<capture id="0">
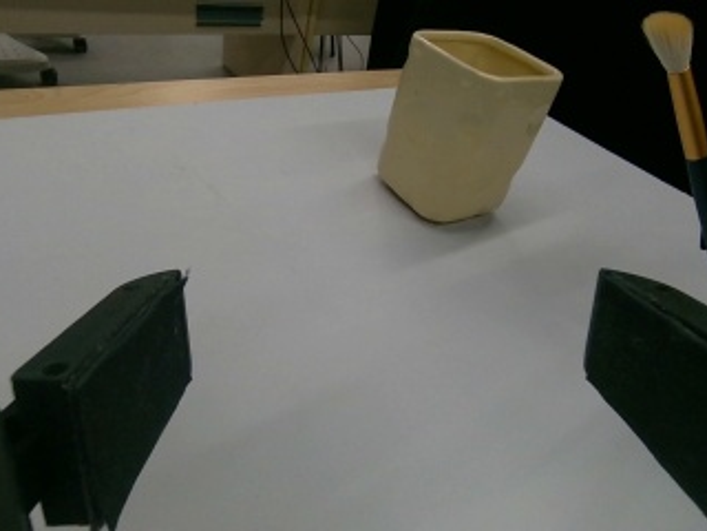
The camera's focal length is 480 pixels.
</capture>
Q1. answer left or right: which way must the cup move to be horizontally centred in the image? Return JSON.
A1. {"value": "left"}

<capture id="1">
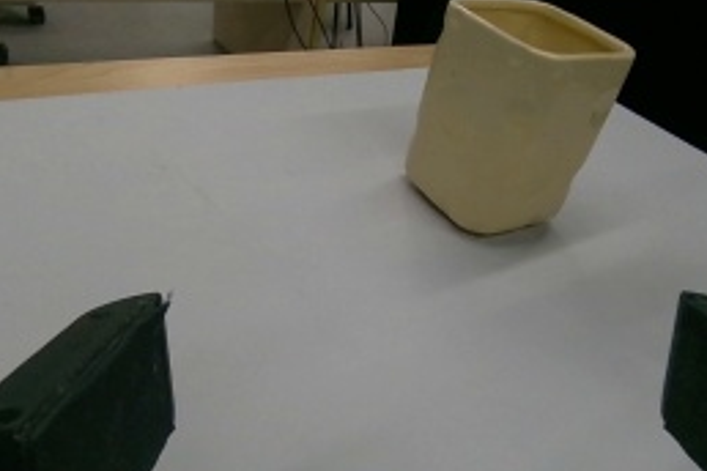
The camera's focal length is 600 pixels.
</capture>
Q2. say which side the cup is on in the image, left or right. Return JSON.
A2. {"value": "right"}

